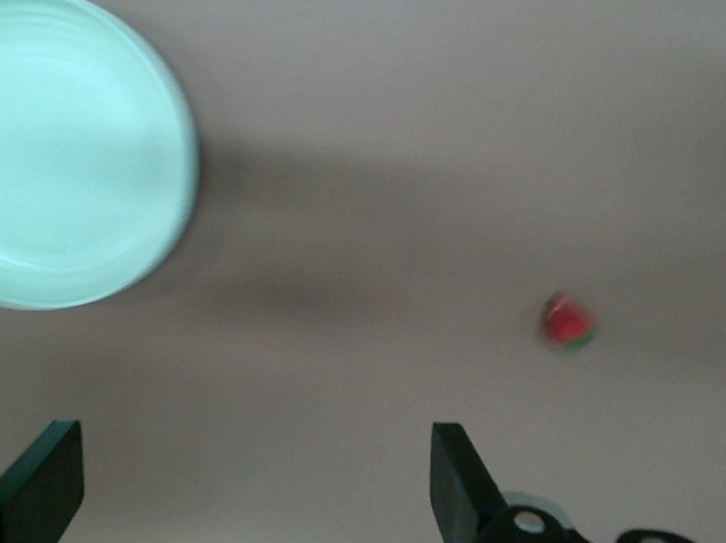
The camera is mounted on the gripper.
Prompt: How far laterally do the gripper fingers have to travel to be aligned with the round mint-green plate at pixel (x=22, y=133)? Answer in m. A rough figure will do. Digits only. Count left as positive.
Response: 0.16

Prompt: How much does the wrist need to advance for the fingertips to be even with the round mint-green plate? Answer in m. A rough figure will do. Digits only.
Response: 0.21

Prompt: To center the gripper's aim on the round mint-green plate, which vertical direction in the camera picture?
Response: up

